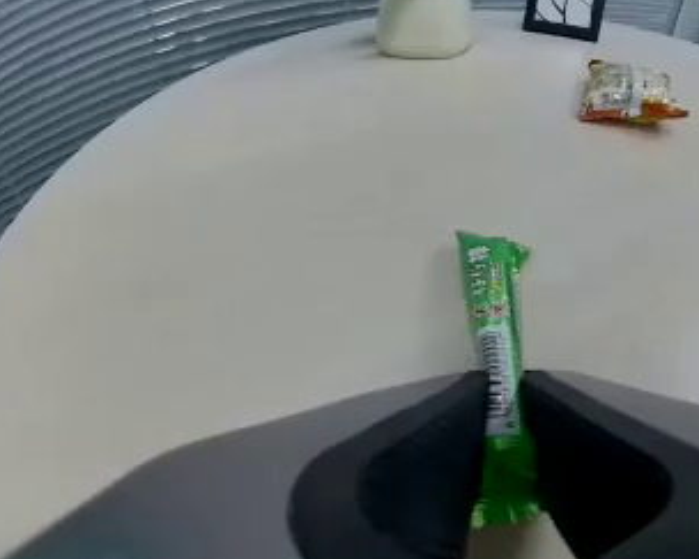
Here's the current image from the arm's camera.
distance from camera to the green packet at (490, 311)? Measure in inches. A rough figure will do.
5

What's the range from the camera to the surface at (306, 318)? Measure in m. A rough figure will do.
0.14

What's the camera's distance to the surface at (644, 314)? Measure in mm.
102

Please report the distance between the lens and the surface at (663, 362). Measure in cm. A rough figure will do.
9

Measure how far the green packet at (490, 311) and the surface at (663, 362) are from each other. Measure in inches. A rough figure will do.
3

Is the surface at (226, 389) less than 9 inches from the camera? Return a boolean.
True

